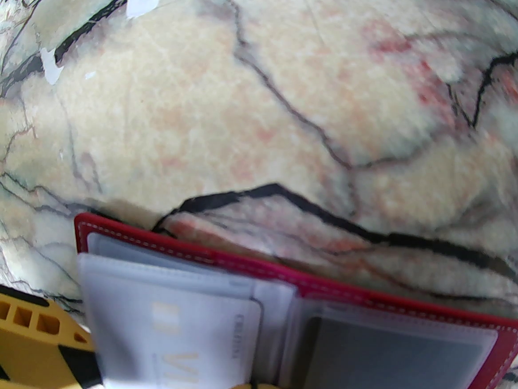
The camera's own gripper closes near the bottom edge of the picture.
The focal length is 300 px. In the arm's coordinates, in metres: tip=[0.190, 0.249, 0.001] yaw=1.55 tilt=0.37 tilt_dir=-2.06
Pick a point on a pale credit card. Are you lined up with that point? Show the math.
Pale credit card: at (178, 346)
Going straight down, the gripper lands at: (265, 369)
Error right in the image ≈ -0.024 m
Error up in the image ≈ 0.013 m
Image right, in the arm's axes = (cos(yaw), sin(yaw)) = (cos(1.55), sin(1.55)) = (0.021, 1.000)
Image up, in the arm's axes = (-sin(yaw), cos(yaw)) = (-1.000, 0.021)
Move = error right · image right + error up · image up = -0.024 · (0.021, 1.000) + 0.013 · (-1.000, 0.021) = (-0.014, -0.024) m
Goal = tip + move = (0.190, 0.249) + (-0.014, -0.024) = (0.176, 0.225) m
Length of the move = √((-0.014)² + (-0.024)²) = 0.028 m
Lined up (within 0.02 m)? 0.028 ≥ 0.02, so no
